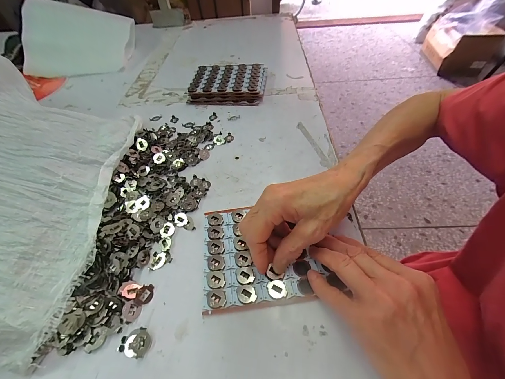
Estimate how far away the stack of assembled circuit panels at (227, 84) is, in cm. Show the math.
Edge pixels: (187, 87), (265, 87)
Real size ≈ 16.1 cm
Size in the image = 265 - 187 = 78 px
Focal length ≈ 230 px
Distance from the camera = focal length * real size / size in the image = 230 * 16.1 / 78 = 47.5 cm
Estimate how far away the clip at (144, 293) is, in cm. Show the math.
Edge pixels: (151, 284), (138, 304)
Real size ≈ 2.5 cm
Size in the image = sqrt((151 - 138)^2 + (304 - 284)^2) = 24 px
Distance from the camera = focal length * real size / size in the image = 230 * 2.5 / 24 = 24.0 cm
